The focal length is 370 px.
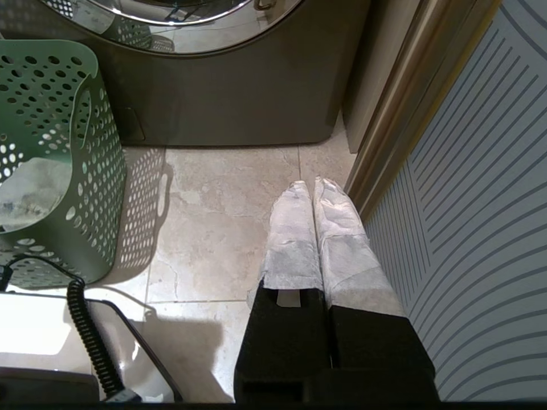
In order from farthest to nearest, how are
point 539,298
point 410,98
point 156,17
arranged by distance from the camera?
point 156,17
point 410,98
point 539,298

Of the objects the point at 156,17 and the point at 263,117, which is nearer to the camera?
the point at 156,17

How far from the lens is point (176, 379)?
656 mm

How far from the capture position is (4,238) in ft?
1.624

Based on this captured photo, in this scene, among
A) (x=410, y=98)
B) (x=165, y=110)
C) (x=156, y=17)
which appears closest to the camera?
(x=410, y=98)

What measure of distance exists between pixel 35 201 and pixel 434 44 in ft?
2.371

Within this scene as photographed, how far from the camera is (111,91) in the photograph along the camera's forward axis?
74.4 centimetres

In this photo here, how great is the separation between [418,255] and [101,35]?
0.612 metres

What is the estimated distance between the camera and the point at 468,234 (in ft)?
0.931

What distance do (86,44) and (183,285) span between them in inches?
18.89

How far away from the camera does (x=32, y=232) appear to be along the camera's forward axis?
1.658ft

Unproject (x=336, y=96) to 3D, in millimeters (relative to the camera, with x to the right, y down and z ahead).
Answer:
(137, -238, 797)

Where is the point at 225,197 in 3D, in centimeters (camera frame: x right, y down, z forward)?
(-11.3, -1.8, 85.6)

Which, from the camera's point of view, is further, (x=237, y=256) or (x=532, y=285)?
(x=237, y=256)

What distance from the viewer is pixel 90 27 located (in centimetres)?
61.0

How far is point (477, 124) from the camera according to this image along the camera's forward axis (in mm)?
272

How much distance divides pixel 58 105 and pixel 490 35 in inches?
30.52

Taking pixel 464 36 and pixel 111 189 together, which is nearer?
pixel 464 36

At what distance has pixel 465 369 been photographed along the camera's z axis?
0.286 meters

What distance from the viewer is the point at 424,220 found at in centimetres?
35.7

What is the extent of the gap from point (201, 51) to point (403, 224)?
1.531ft

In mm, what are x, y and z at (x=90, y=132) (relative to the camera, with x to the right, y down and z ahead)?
(-302, -120, 605)

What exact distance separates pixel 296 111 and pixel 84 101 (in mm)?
421
